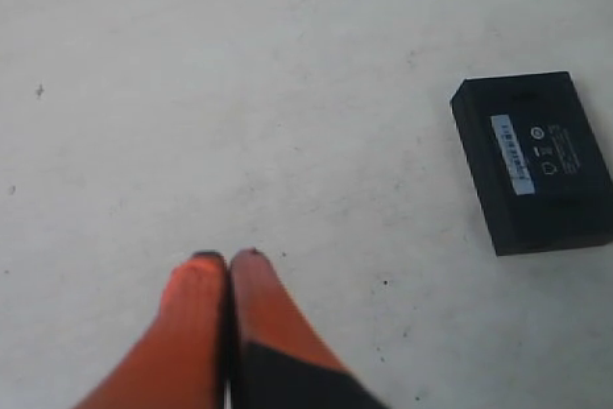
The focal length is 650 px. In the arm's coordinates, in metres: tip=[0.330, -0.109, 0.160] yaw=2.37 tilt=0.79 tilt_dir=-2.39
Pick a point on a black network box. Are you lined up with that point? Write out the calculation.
Black network box: pixel (545, 186)
Where the gripper would land if lowered vertically: (207, 368)
Offset right in the picture ~ 0.150 m
Offset up in the picture ~ 0.076 m
Picture right, in the arm's axes = (cos(yaw), sin(yaw)) = (cos(2.37), sin(2.37)) = (-0.717, 0.697)
Picture up, in the arm's axes = (-sin(yaw), cos(yaw)) = (-0.697, -0.717)
Move = offset right * picture right + offset up * picture up = 0.150 * (-0.717, 0.697) + 0.076 * (-0.697, -0.717) = (-0.161, 0.050) m
New position = tip + move = (0.330, -0.109) + (-0.161, 0.050) = (0.169, -0.059) m
Distance to move = sqrt((-0.161)**2 + 0.050**2) = 0.169 m
Lined up (within 0.02 m)? 0.169 >= 0.02, so no
